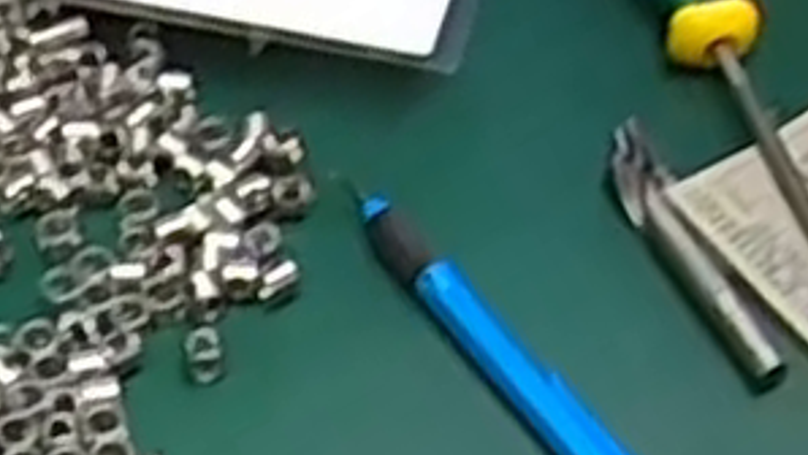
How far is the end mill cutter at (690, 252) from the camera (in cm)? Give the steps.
Edges: (611, 134), (768, 389)
True size across the view ≈ 7.6 cm
Size in the image = √((768 - 611)² + (389 - 134)²) = 299 px
Focal length ≈ 1790 px
Depth = focal length × true size / size in the image = 1790 × 7.6 / 299 = 45.5 cm
